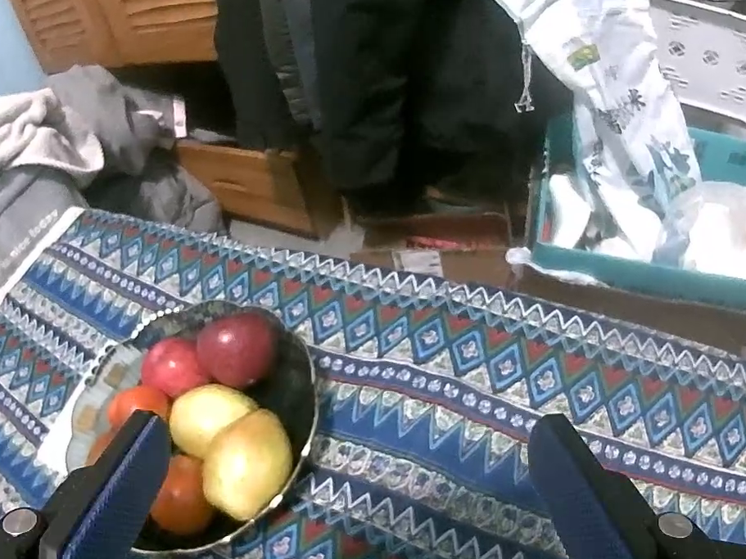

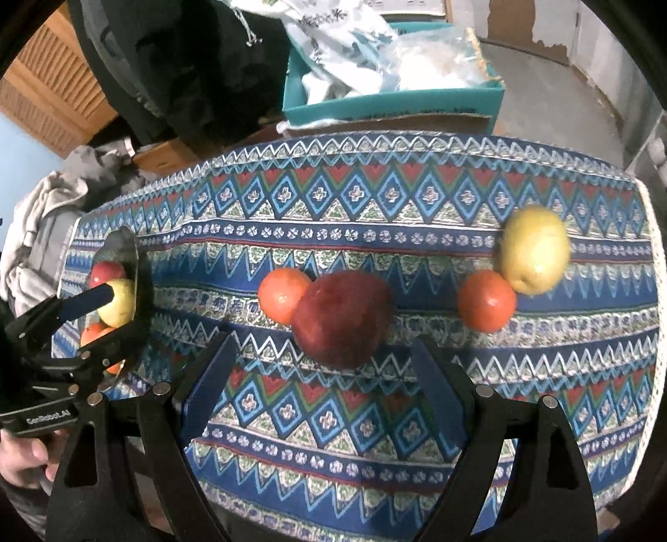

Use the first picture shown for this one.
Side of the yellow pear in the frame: left.
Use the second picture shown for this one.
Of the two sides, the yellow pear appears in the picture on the right.
